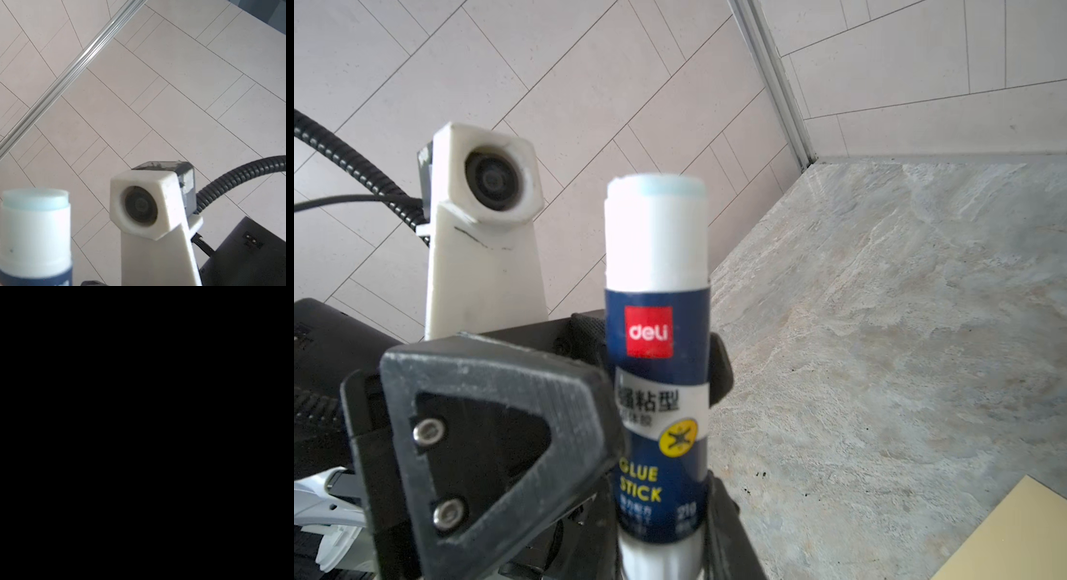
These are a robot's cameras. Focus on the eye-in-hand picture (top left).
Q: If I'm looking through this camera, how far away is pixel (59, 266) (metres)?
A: Looks like 0.067 m.
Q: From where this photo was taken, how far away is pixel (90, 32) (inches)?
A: About 31.9 in from the camera.
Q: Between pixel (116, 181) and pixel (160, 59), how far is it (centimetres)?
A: 73.8 cm
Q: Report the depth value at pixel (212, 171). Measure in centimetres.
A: About 77.2 cm from the camera.
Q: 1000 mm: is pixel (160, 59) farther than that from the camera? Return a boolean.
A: false
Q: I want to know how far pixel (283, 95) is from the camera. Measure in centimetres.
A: Depth: 81.1 cm.
